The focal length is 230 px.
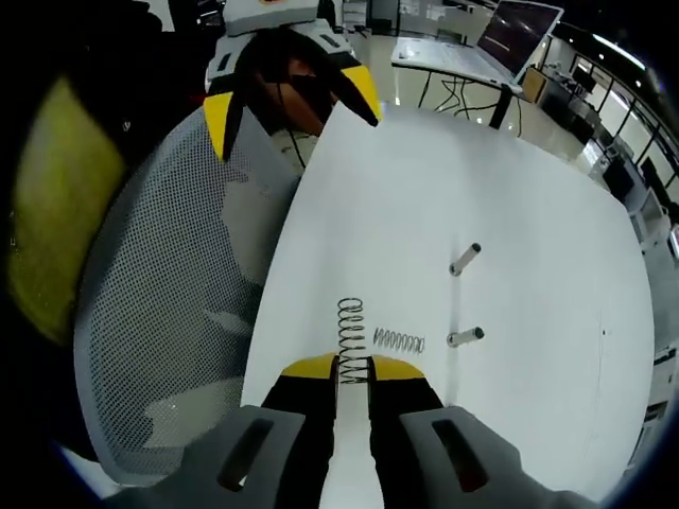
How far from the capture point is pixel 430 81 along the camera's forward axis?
0.611 metres

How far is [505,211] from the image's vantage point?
29.4 cm

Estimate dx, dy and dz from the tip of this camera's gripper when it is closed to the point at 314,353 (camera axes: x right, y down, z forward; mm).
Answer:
(-40, 37, 93)

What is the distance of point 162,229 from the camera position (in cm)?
16.7

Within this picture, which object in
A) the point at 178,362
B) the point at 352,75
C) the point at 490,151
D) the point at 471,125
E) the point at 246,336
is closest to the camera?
the point at 352,75

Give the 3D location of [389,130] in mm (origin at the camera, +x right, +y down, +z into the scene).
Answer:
(79, -246, 377)

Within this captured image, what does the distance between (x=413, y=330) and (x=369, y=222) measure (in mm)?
144

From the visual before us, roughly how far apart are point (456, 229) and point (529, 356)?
204 mm

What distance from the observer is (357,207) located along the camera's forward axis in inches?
11.66

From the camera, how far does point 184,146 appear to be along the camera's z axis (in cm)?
16.8

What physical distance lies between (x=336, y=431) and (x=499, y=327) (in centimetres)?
22.0

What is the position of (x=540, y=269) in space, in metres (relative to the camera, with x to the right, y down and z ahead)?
(0.291, 0.016, 0.250)

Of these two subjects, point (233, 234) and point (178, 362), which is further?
point (233, 234)

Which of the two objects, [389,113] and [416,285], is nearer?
[416,285]

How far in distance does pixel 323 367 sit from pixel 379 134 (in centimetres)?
40.2

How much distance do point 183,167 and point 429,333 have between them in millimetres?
320

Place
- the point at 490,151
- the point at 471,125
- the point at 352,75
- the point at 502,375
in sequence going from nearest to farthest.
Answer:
1. the point at 352,75
2. the point at 502,375
3. the point at 490,151
4. the point at 471,125

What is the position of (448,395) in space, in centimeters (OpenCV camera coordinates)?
(10.7, 14.6, 19.3)

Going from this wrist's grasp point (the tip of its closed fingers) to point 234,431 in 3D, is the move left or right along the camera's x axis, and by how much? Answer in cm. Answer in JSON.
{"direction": "left", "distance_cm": 3.7}

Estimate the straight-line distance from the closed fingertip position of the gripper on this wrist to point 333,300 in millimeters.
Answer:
120

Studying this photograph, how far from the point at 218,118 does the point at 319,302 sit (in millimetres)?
201

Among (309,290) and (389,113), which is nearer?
(309,290)

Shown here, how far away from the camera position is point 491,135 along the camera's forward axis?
39.3 centimetres

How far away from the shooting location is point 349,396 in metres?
0.198

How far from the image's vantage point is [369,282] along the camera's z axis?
25.1 cm

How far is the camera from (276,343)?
0.732ft

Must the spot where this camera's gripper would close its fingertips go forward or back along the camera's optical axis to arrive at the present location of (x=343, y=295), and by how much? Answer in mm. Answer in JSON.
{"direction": "forward", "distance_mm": 119}
